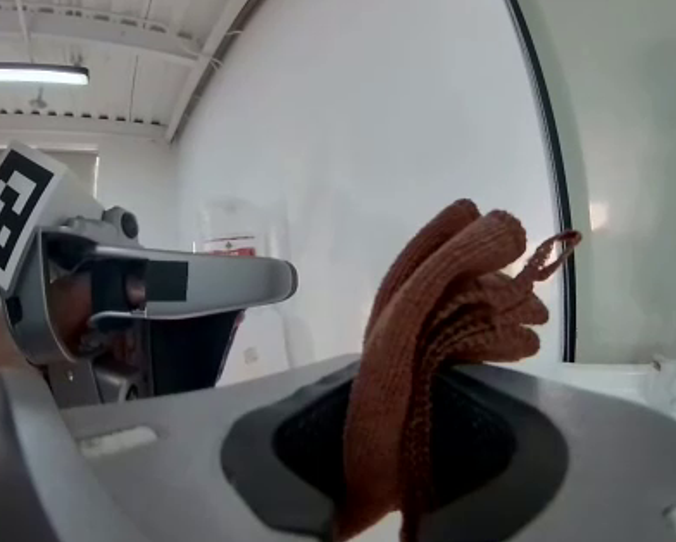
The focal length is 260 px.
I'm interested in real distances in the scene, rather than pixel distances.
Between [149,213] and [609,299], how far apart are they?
433.3 cm

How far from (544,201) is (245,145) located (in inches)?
59.02

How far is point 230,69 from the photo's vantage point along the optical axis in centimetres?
165.7

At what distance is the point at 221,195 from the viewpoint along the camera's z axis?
1.74 metres

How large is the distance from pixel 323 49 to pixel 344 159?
1.707 ft

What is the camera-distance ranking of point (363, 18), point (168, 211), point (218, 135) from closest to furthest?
point (363, 18) → point (218, 135) → point (168, 211)

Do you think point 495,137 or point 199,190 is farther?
point 199,190

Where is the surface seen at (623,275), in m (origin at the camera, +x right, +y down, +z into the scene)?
(0.632, 0.041, 0.377)

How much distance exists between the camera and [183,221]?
2.96m

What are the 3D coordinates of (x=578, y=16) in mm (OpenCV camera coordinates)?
(600, -648, 285)

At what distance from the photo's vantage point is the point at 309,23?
0.87 m

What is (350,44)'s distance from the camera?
2.308 feet

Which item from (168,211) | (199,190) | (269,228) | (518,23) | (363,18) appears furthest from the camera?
(168,211)

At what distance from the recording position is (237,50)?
155.3cm

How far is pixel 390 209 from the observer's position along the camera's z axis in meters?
0.67

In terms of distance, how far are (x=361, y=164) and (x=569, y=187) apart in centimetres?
58.0

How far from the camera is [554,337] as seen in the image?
0.41 metres

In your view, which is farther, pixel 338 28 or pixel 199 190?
pixel 199 190

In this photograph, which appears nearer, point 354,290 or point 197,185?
point 354,290

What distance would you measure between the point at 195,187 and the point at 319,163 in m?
2.07

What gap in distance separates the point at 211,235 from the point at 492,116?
1.06 m

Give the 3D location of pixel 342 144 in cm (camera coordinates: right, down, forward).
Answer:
(0.4, -41.2, 78.8)

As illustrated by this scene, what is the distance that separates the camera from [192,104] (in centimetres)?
259.7
